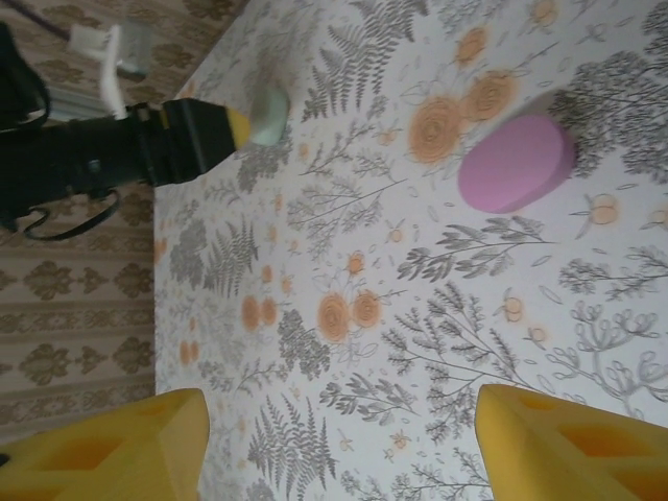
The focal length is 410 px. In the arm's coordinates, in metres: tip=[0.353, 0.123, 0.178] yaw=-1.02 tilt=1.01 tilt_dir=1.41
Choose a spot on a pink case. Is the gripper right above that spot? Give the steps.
Pink case: at (517, 161)
Where the gripper would land: (597, 349)
Error right in the picture ≈ -0.019 m
Error up in the picture ≈ 0.095 m
Picture right, in the arm's axes = (cos(yaw), sin(yaw)) = (cos(-1.02), sin(-1.02)) = (0.523, -0.852)
Picture up, in the arm's axes = (-sin(yaw), cos(yaw)) = (0.852, 0.523)
Move = error right × picture right + error up × picture up = -0.019 × (0.523, -0.852) + 0.095 × (0.852, 0.523) = (0.071, 0.066) m
Target = tip + move = (0.353, 0.123) + (0.071, 0.066) = (0.424, 0.189) m
Length of the move = √(0.071² + 0.066²) = 0.097 m
Lined up (within 0.02 m)? 0.097 ≥ 0.02, so no
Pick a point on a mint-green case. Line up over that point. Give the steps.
Mint-green case: at (269, 116)
Where the gripper would land: (597, 349)
Error right in the picture ≈ -0.261 m
Error up in the picture ≈ 0.214 m
Picture right, in the arm's axes = (cos(yaw), sin(yaw)) = (cos(-1.02), sin(-1.02)) = (0.523, -0.852)
Picture up, in the arm's axes = (-sin(yaw), cos(yaw)) = (0.852, 0.523)
Move = error right × picture right + error up × picture up = -0.261 × (0.523, -0.852) + 0.214 × (0.852, 0.523) = (0.046, 0.334) m
Target = tip + move = (0.353, 0.123) + (0.046, 0.334) = (0.399, 0.457) m
Length of the move = √(0.046² + 0.334²) = 0.337 m
Already lined up (within 0.02 m)? 0.337 ≥ 0.02, so no
